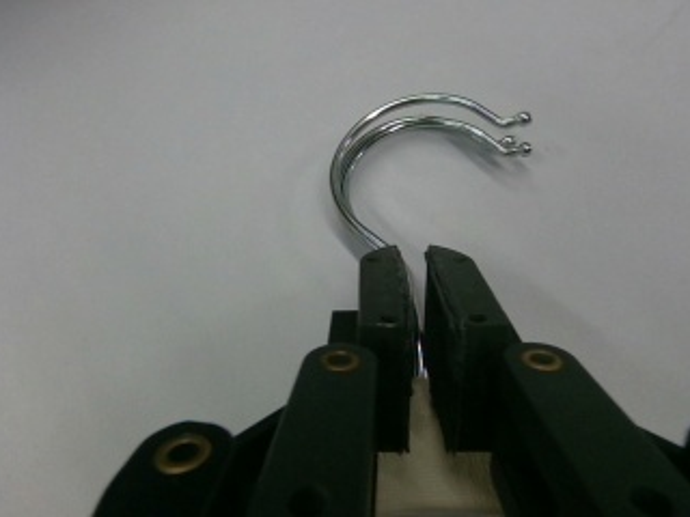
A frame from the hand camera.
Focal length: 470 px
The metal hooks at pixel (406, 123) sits 13.8 centimetres from the camera.
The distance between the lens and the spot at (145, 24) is 17.7 centimetres.
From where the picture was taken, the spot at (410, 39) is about 15.5 centimetres away.
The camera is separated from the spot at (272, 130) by 14.6 centimetres.
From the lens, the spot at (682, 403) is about 9.5 centimetres away.
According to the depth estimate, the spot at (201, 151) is 14.6 centimetres from the camera.
